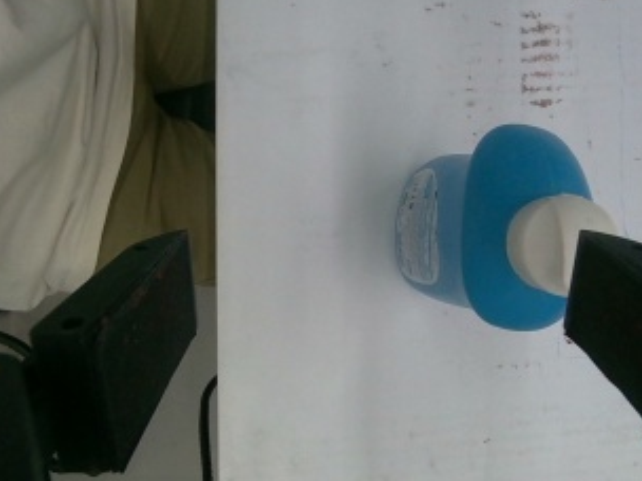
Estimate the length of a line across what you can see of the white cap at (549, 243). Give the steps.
True size ≈ 3.2 cm
Edge pixels: (522, 278), (585, 199)
Size in the image = √((585 − 522)² + (278 − 199)²) = 101 px
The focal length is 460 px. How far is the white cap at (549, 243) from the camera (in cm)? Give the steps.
Depth = focal length × true size ÷ size in the image = 460 × 3.2 ÷ 101 = 14.6 cm
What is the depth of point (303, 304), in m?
0.333
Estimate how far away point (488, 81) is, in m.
0.338
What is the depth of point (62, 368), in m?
0.062
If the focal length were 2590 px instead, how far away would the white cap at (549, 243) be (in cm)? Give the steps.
Depth = focal length × true size ÷ size in the image = 2590 × 3.2 ÷ 101 = 82.1 cm
